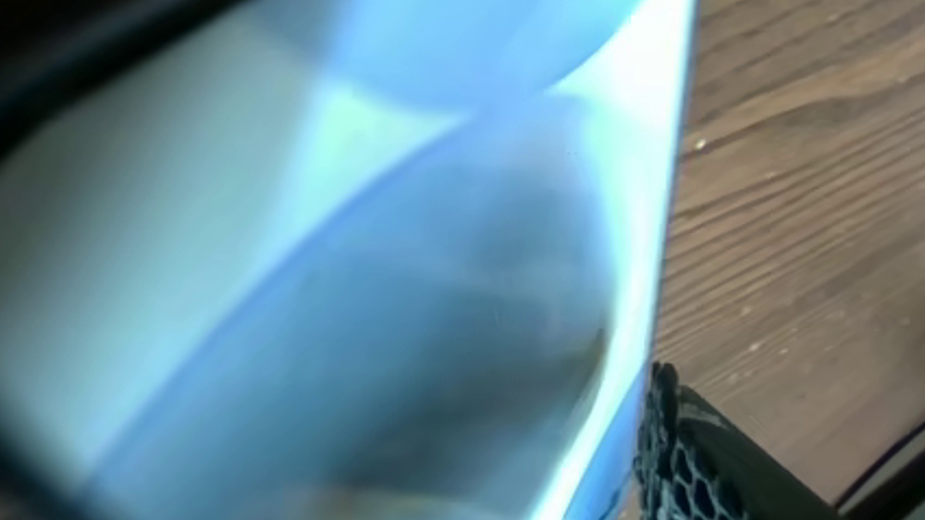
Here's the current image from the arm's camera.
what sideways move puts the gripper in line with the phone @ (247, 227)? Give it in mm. To line the gripper up with the phone @ (247, 227), it needs to move 21mm left.
